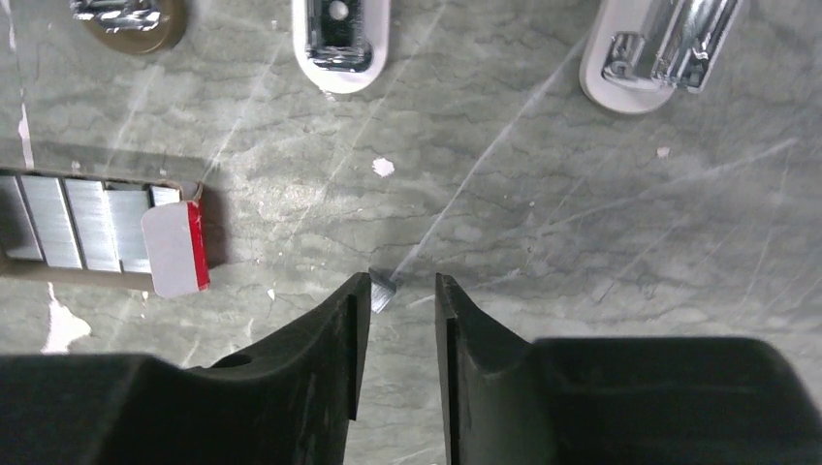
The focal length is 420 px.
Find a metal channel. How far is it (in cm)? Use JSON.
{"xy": [44, 188], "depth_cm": 13.8}
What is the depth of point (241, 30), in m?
0.127
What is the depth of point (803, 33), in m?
0.131
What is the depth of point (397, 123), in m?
0.140
